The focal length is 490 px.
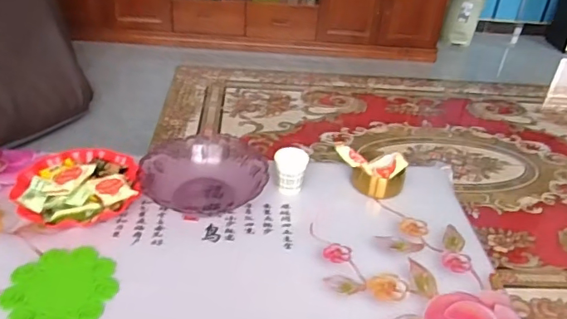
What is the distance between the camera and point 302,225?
37.90 inches

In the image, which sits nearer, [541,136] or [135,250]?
[135,250]

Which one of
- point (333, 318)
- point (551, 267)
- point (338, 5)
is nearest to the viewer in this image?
point (333, 318)

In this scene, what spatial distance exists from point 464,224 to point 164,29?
204.8cm

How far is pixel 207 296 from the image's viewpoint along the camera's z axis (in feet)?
2.70

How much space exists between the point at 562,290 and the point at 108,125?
1.69 metres

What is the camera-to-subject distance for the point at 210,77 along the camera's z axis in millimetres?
2432

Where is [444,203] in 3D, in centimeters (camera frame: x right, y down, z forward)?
(35.9, 9.7, 109.2)

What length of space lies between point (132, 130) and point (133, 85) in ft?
1.24

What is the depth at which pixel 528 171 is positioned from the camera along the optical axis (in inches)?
76.49

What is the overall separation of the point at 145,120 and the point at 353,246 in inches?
53.81

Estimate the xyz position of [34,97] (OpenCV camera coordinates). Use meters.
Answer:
(-0.885, -0.220, 1.749)

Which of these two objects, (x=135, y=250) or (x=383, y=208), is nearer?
(x=135, y=250)

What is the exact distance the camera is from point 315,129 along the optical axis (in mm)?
2104

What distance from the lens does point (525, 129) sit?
89.89 inches

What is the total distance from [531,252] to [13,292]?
57.05 inches

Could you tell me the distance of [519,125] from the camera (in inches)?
90.44

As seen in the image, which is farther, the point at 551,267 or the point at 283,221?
the point at 551,267

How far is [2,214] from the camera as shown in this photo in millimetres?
915

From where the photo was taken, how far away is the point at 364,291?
2.739 ft

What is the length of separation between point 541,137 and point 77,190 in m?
2.07

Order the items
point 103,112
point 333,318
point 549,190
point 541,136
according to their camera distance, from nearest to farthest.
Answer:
point 333,318
point 549,190
point 103,112
point 541,136

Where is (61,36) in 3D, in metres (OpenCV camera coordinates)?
(-0.817, -0.450, 1.808)
